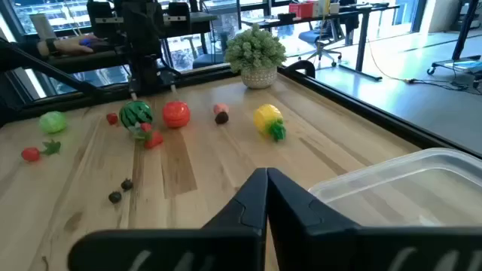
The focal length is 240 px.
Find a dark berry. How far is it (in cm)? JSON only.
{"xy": [116, 196], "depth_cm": 32.1}
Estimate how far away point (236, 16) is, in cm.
259.5
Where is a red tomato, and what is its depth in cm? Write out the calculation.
Position in the image: (176, 113)
Edge pixels: (163, 114), (189, 114)
Apparent span = 189 - 163 = 26 px
Physical span ≈ 5.0 cm
Distance from the camera = focal length × physical span / apparent span = 240 × 5.0 / 26 = 46.2 cm
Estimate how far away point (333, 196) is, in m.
0.29
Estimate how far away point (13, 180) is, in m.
0.38
